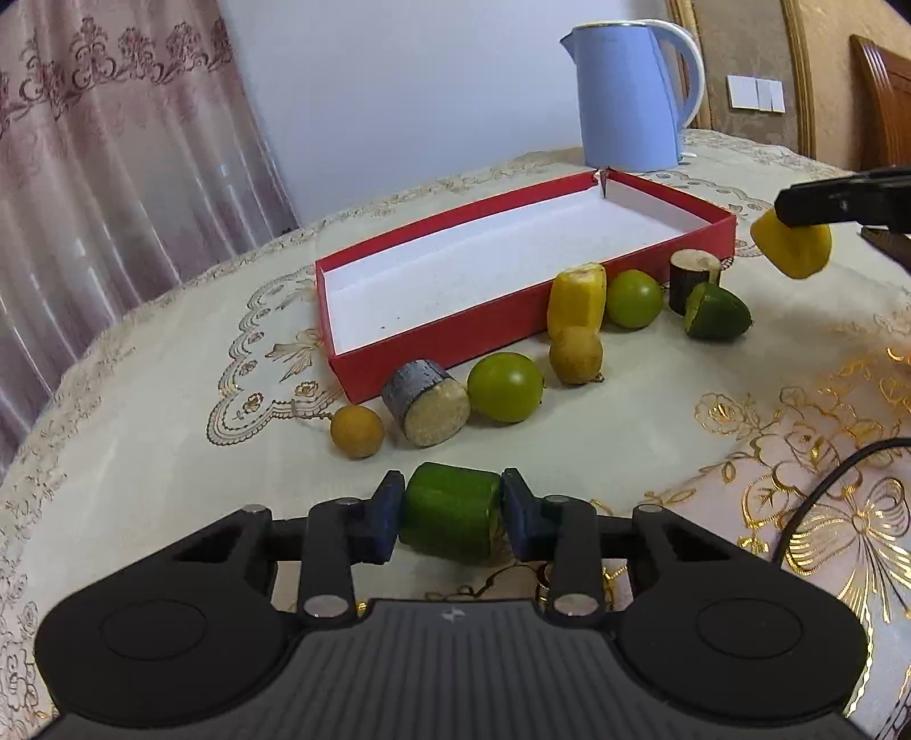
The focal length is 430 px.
> Would the cut lime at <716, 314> appear on the left or right if this photo were shown unmirrored?
right
> If a strip of tape covers one side edge of the picture far enough to hide the small lemon-like fruit at <356, 430> but not the cut lime, which edge is it on: right or left?
left
> Which direction, right or left, would the small lemon-like fruit at <356, 430> need to go to end up on the other side of the green round fruit at <504, 383> as seen by the camera?
right
> Rotating the picture 90 degrees counterclockwise, which would sit farther left, the small lemon-like fruit at <356, 430> or the cut lime?
the cut lime
